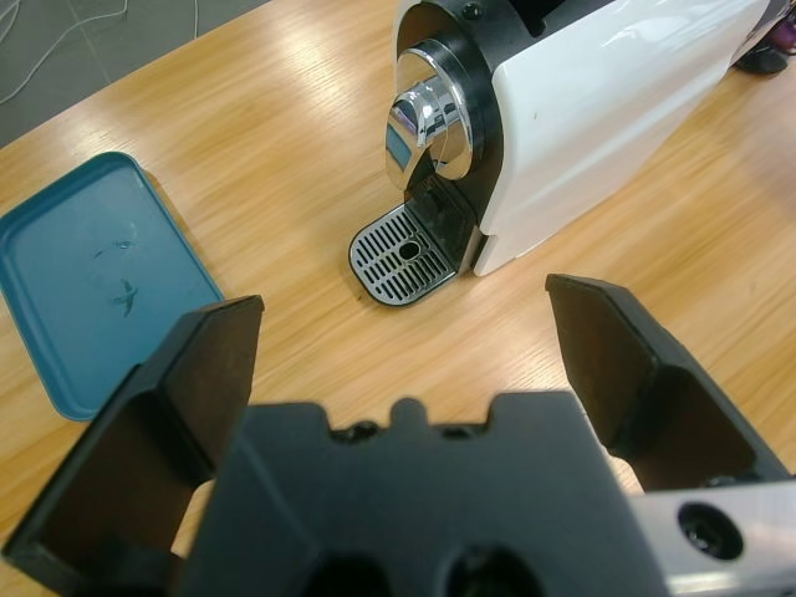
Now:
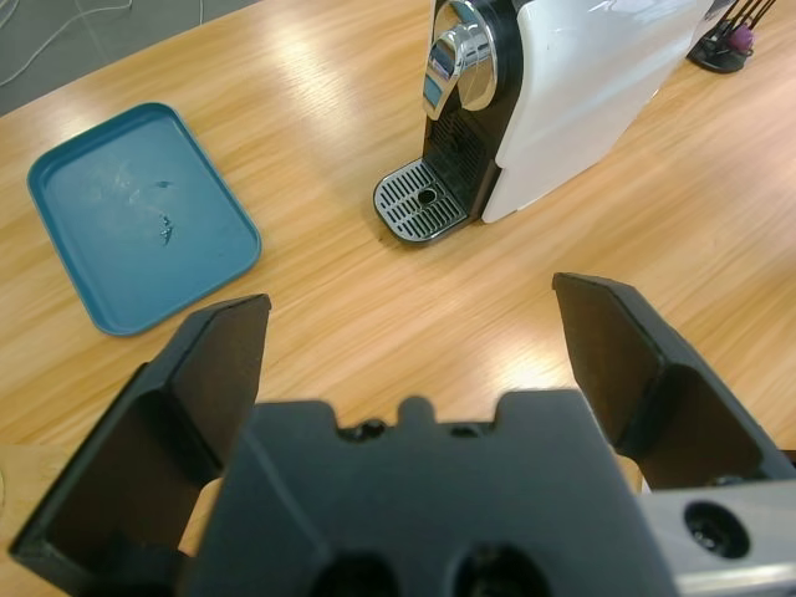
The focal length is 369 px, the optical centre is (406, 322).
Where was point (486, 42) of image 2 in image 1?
[454, 105]
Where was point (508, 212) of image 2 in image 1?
[504, 261]
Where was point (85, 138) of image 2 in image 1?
[43, 196]
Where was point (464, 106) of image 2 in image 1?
[438, 171]
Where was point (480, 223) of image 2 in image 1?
[472, 276]
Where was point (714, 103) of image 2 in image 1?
[752, 114]
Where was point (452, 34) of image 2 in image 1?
[413, 95]
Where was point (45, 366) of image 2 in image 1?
[11, 450]
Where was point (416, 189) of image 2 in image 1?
[396, 243]
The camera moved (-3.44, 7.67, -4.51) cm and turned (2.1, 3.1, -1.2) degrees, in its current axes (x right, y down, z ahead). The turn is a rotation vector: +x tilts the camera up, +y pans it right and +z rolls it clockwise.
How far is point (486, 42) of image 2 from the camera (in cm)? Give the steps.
Same point in image 1: (454, 105)
Lens distortion: small
With the camera's turn undone = (454, 105) rotated by (-2.1, -3.1, 1.2) degrees = (437, 125)
Parallax in y = 125 - 42 = 83 px
Pixels from centre = 125 - 322 = -197 px
Depth = (focal length * move down - pixels from centre * move ahead) / parallax = (369 * 7.67 - (-197) * (-4.51)) / 83 = (2830.23 - 888.47) / 83 = 1941.76 / 83 = 23.4 cm
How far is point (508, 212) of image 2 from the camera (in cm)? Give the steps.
Same point in image 1: (504, 261)
Lens distortion: small
With the camera's turn undone = (504, 261) rotated by (-2.1, -3.1, 1.2) degrees = (484, 277)
Parallax in y = 277 - 212 = 65 px
Pixels from centre = 277 - 322 = -45 px
Depth = (focal length * move down - pixels from centre * move ahead) / parallax = (369 * 7.67 - (-45) * (-4.51)) / 65 = (2830.23 - 202.95) / 65 = 2627.28 / 65 = 40.4 cm
